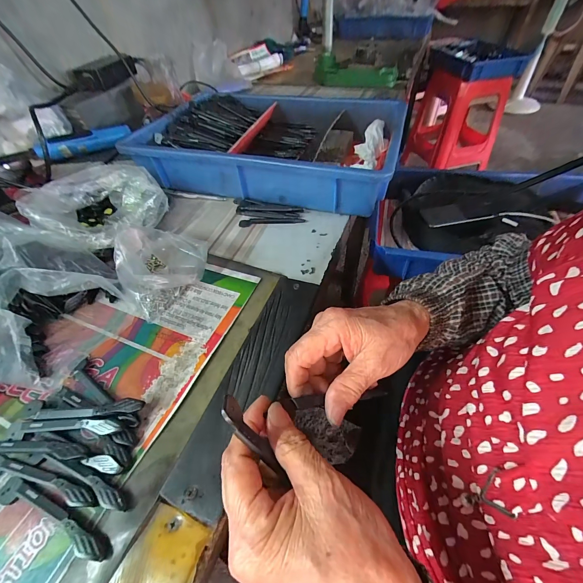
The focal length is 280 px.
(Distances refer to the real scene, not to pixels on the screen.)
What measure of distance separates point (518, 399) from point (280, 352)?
0.182 metres

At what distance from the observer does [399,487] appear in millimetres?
301

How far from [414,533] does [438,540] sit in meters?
0.036

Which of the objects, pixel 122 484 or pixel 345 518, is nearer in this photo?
pixel 345 518

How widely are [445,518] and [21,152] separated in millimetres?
818

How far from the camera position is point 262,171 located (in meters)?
0.410

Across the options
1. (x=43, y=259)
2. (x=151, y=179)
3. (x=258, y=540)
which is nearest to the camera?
(x=258, y=540)

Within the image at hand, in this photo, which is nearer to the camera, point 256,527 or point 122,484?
point 256,527

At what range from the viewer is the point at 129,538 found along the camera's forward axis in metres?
0.189

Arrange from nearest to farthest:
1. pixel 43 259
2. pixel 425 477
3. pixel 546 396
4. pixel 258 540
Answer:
pixel 258 540
pixel 546 396
pixel 425 477
pixel 43 259

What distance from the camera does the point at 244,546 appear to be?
0.131 meters

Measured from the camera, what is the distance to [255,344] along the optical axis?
27.7 centimetres

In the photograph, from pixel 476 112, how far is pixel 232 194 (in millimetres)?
2356

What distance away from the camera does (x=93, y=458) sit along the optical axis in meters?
0.218

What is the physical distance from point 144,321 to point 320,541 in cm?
27.0

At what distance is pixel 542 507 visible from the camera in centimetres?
16.4

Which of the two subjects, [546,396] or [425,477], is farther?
[425,477]

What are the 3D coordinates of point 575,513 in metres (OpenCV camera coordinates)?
(0.149, 0.116, 0.148)

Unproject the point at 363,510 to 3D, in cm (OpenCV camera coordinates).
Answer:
(3.6, 11.1, 14.4)

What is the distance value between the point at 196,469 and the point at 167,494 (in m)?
0.023

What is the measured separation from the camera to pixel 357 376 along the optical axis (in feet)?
0.662

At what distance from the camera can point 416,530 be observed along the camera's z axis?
27.0cm

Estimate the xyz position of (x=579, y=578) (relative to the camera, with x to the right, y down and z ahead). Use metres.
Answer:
(0.145, 0.145, 0.143)
